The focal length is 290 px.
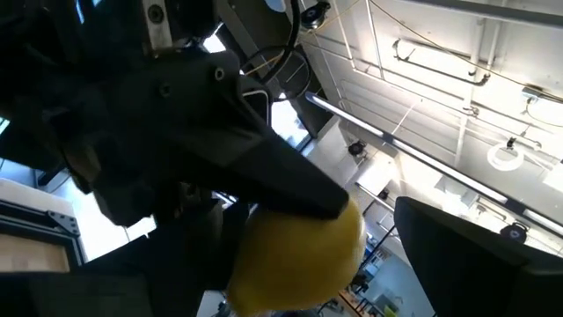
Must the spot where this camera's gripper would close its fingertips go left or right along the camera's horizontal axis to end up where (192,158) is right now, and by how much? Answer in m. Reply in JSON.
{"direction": "left", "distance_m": 0.041}

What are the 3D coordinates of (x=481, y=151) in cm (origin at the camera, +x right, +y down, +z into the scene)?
(223.9, -7.0, 324.4)

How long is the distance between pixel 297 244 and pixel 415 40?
128.06 inches

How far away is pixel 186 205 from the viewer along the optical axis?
143 millimetres

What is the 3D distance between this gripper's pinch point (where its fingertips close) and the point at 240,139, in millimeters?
38

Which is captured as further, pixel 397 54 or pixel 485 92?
pixel 397 54

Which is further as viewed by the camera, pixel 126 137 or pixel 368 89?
pixel 368 89

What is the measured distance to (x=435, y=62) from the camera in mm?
2838

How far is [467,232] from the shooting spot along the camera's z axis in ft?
0.241

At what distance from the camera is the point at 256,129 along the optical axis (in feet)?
0.350

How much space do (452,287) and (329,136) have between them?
5260mm

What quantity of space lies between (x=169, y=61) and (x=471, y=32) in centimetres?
288.6

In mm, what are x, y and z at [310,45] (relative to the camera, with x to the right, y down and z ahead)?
(370, -1740, 4386)

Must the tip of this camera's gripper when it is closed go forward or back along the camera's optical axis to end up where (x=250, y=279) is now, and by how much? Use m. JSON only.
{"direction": "back", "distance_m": 0.023}

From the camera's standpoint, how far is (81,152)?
0.407 feet

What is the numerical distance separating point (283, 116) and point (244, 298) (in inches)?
201.03

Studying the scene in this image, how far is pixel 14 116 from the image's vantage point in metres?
0.166

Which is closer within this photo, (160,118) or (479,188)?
(160,118)

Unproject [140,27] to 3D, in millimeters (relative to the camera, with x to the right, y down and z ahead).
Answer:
(-52, -46, 100)

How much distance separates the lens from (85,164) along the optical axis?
0.411 feet

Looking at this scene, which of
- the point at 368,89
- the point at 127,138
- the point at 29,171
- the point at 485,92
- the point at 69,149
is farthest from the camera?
the point at 368,89

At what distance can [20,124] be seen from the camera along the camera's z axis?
166 mm

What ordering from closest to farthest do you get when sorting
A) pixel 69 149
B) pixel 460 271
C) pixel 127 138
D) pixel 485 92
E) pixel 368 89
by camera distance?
pixel 460 271 < pixel 127 138 < pixel 69 149 < pixel 485 92 < pixel 368 89

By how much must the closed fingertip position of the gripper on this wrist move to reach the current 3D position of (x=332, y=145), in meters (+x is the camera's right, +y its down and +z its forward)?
(0.844, -0.247, 5.191)

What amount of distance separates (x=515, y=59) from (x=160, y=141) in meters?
2.904

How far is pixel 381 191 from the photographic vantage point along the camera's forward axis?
5.121 meters

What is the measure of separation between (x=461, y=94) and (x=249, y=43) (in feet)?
8.532
